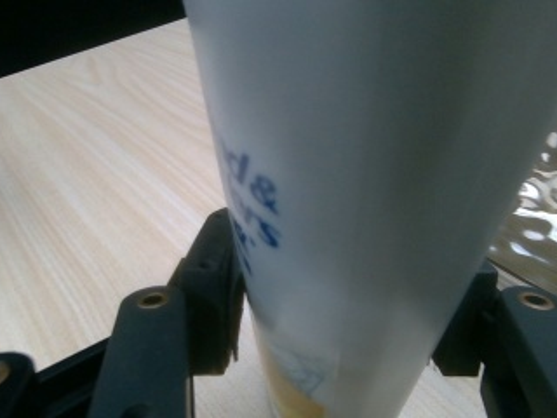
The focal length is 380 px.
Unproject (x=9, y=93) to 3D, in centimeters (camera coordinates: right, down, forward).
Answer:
(-22.3, -9.6, 31.5)

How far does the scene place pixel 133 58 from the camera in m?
0.351

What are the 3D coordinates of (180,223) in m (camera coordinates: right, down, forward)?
(-0.051, 0.008, 0.199)

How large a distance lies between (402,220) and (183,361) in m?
0.036

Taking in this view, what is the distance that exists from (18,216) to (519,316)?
23.7cm

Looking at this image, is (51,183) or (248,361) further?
(51,183)

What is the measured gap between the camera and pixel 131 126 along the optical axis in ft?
0.882

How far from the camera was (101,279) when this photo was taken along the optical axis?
178 millimetres

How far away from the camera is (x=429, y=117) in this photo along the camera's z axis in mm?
35

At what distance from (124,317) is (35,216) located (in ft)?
0.605

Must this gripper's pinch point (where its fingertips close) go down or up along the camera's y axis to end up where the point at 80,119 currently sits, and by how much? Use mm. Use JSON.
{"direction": "up", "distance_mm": 72}

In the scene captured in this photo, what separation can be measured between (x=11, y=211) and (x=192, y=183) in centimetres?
10.2

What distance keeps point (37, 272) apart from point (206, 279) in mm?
152

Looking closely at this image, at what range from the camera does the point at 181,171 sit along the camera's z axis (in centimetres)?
23.0

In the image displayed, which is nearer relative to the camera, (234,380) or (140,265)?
(234,380)

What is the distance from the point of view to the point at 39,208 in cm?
21.5

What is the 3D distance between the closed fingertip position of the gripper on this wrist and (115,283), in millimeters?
110

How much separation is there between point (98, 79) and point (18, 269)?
19.9 centimetres

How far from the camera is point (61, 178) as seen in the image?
0.232 m

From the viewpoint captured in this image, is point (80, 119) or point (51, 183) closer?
point (51, 183)

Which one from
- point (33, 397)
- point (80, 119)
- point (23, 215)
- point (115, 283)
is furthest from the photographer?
point (80, 119)

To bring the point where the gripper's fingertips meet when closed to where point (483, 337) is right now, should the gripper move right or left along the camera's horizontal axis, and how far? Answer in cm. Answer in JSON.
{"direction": "right", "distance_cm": 2.8}

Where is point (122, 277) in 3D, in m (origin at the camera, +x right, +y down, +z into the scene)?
(-0.073, 0.032, 0.178)

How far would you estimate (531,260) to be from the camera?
0.521ft

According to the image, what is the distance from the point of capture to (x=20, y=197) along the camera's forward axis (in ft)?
0.731

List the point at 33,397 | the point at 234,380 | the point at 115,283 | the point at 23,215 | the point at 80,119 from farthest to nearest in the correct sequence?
the point at 80,119
the point at 23,215
the point at 115,283
the point at 234,380
the point at 33,397

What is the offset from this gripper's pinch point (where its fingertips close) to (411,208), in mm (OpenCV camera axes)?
(4, -7, -70)
